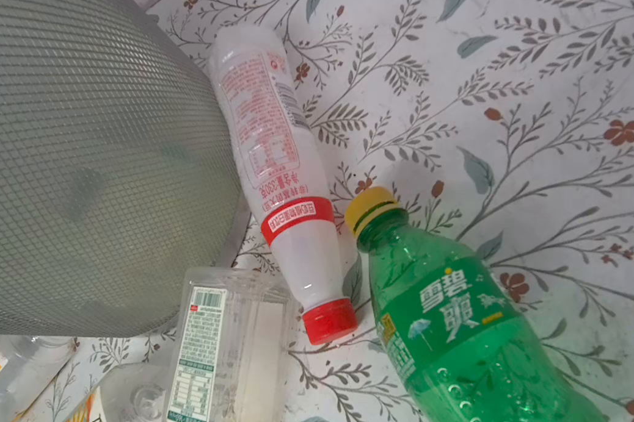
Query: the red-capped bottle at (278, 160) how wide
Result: I'd estimate 5.0 cm.
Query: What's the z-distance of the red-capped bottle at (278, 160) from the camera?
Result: That's 24.2 cm.
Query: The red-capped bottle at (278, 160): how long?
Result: Looks like 20.2 cm.
